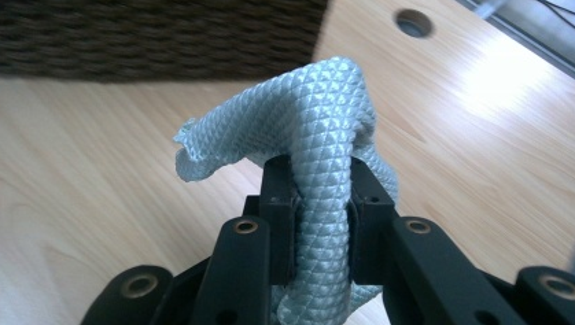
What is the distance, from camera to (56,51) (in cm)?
23.0

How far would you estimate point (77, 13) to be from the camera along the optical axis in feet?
0.671

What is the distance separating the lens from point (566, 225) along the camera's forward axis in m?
0.265

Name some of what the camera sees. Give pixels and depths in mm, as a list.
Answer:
- diamond-textured cloth [305,113]: 80 mm

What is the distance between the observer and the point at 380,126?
28.2cm

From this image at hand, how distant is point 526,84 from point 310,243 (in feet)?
1.258

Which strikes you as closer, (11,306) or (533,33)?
(11,306)

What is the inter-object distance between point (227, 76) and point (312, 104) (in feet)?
0.696

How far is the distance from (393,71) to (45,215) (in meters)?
0.330

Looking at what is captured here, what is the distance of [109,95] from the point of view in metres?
0.256

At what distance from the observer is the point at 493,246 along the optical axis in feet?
0.809

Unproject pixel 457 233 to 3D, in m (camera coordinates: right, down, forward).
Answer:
(0.141, 0.059, 0.247)

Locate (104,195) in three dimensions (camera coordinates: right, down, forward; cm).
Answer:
(-13.6, 2.5, 22.1)

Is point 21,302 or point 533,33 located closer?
point 21,302

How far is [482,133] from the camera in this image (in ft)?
0.969

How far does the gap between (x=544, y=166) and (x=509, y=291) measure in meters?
0.307

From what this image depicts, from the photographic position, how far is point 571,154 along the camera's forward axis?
0.300 m

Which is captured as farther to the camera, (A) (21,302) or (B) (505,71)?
(B) (505,71)
